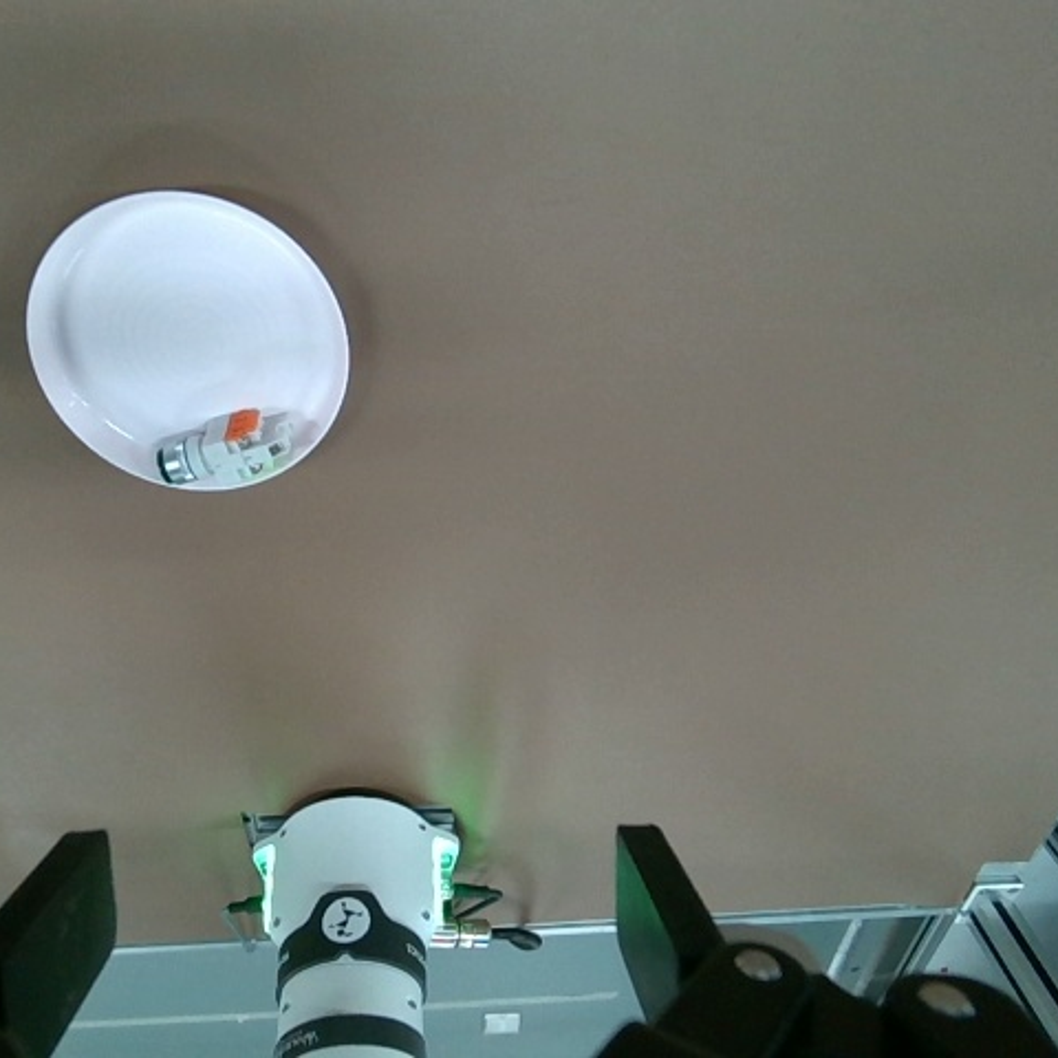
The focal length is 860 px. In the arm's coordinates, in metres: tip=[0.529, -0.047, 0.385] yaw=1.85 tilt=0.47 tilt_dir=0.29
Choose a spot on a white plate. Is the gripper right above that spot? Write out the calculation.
White plate: at (179, 314)
Spot straight below the gripper: (389, 260)
Offset right in the picture ≈ -0.124 m
Offset up in the picture ≈ -0.028 m
Picture right, in the arm's axes = (cos(yaw), sin(yaw)) = (cos(1.85), sin(1.85)) = (-0.276, 0.961)
Picture up, in the arm's axes = (-sin(yaw), cos(yaw)) = (-0.961, -0.276)
Move = offset right × picture right + offset up × picture up = -0.124 × (-0.276, 0.961) + (-0.028) × (-0.961, -0.276) = (0.061, -0.111) m
Target = tip + move = (0.529, -0.047) + (0.061, -0.111) = (0.590, -0.158) m
Length of the move = √(0.061² + (-0.111)²) = 0.127 m
Lined up (within 0.02 m)? 0.127 ≥ 0.02, so no
